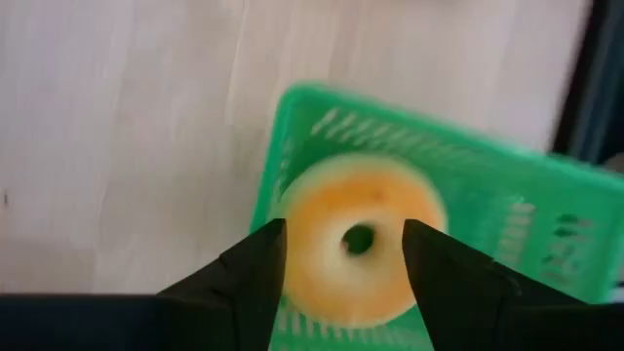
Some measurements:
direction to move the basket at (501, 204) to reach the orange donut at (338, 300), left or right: left
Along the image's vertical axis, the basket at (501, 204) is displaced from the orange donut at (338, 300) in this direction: up.
